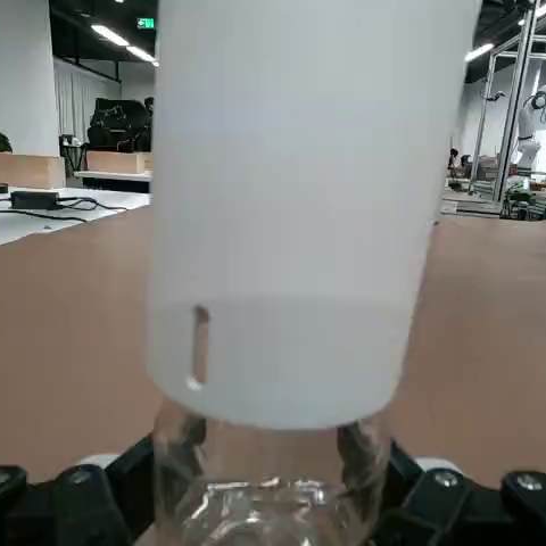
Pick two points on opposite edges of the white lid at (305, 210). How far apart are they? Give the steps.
Real size ≈ 6.0 cm
Edges: (153, 204), (433, 216)
Apparent size = sqrt((433 - 153)^2 + (216 - 204)^2) = 280 px
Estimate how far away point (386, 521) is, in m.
0.081
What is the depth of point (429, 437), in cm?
22.9
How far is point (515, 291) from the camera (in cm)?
52.2
